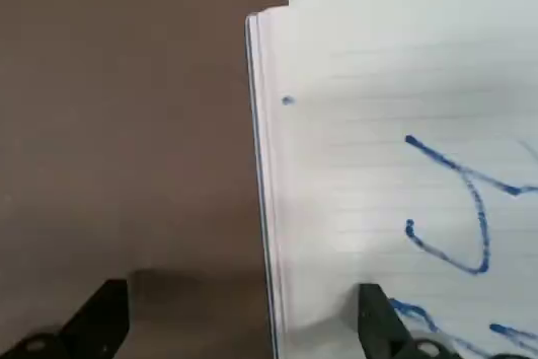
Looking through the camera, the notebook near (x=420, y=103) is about five inches away.
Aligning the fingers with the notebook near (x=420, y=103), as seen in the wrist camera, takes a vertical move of three inches up.
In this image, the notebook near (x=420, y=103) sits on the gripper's right.
